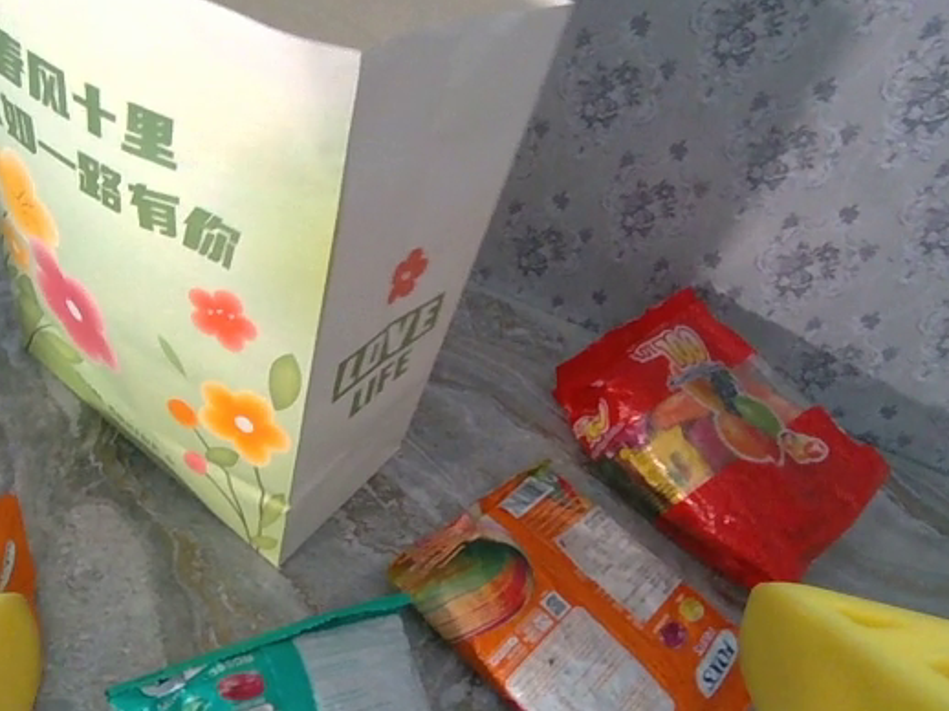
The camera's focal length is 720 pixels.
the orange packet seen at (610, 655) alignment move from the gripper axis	Right by 108 mm, down by 202 mm.
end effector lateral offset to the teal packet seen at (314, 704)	Left by 28 mm.
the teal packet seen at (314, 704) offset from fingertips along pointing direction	128 mm.
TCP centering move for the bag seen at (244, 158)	Left by 42 mm, up by 33 mm.
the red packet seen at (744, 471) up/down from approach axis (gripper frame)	Down by 159 mm.
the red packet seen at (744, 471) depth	399 mm.
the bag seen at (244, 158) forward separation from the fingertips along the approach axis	150 mm.
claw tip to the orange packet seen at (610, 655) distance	288 mm.
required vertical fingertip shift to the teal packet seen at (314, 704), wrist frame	Down by 176 mm.
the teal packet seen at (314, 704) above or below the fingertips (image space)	Below.
